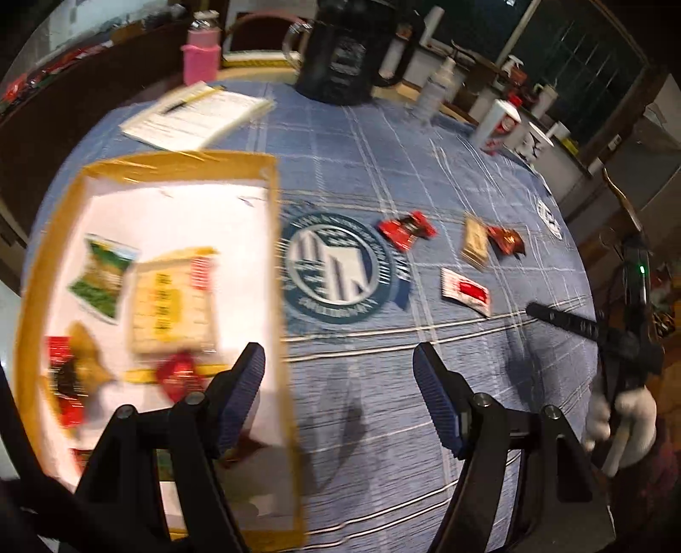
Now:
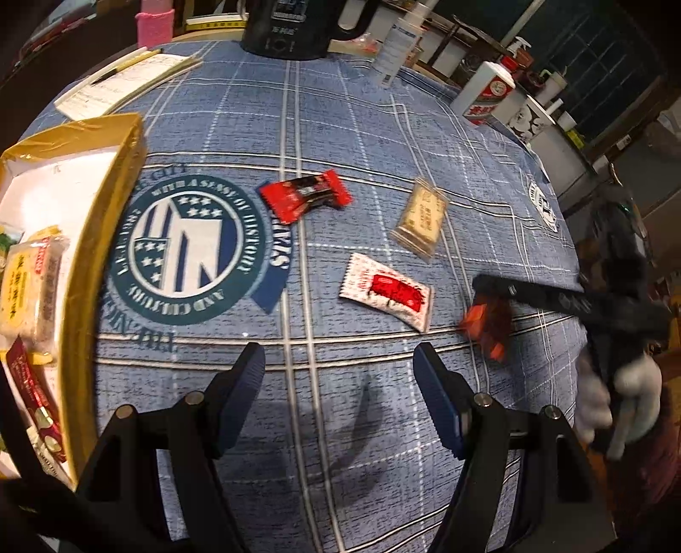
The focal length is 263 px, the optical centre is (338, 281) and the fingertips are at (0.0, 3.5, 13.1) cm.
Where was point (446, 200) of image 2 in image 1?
[486, 226]
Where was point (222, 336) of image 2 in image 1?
[381, 328]
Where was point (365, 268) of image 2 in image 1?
[452, 278]
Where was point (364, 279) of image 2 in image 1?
[454, 285]
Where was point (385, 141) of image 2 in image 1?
[437, 182]
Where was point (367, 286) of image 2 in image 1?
[457, 289]
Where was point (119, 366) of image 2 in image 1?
[304, 361]
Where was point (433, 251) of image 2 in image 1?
[485, 264]
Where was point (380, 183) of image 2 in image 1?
[444, 218]
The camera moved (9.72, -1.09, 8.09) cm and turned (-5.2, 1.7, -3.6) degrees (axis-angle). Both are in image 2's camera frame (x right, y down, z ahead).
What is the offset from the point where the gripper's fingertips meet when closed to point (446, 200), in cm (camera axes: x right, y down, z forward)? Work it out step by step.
Same point in image 1: (486, 226)
Lens distortion: too large to triangulate
Estimated depth ≈ 25.1 cm
Right of the camera ≈ 11.5 cm
Down from the camera ≈ -8.6 cm
From the fingertips = (right, down, depth) - fingertips = (11.5, -8.6, 25.1) - (0.0, 3.5, 13.1) = (11.5, -12.1, 12.0) cm
Is that point where the fingertips would close? no
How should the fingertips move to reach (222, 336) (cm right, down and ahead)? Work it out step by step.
Same point in image 1: (381, 328)
Lens distortion: too large to triangulate
Estimated depth ≈ 14.3 cm
Right of the camera ≈ -6.8 cm
Down from the camera ≈ 3.3 cm
From the fingertips = (right, down, depth) - fingertips = (-6.8, 3.3, 14.3) - (0.0, 3.5, 13.1) = (-6.8, -0.2, 1.2) cm
Is that point where the fingertips would close? no
